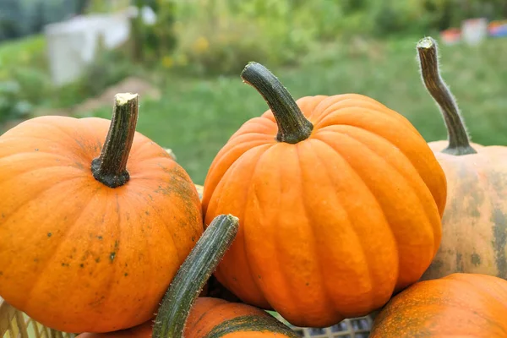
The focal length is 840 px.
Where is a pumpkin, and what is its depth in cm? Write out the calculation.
Pixel: (324, 204)
Opposite edges: (255, 62), (367, 313)
Apparent size = sqrt((367 - 255)**2 + (313 - 62)**2) = 275 px
Real size ~ 23.6 cm
Depth = focal length * real size / apparent size = 840 * 23.6 / 275 = 72.1 cm
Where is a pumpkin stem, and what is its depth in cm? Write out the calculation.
Pixel: (443, 99)
Opposite edges: (421, 39), (464, 154)
Apparent size = sqrt((464 - 421)**2 + (154 - 39)**2) = 123 px
Real size ~ 12.7 cm
Depth = focal length * real size / apparent size = 840 * 12.7 / 123 = 86.7 cm
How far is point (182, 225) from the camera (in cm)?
72.5
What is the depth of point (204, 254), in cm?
69.8
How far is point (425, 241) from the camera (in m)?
0.73
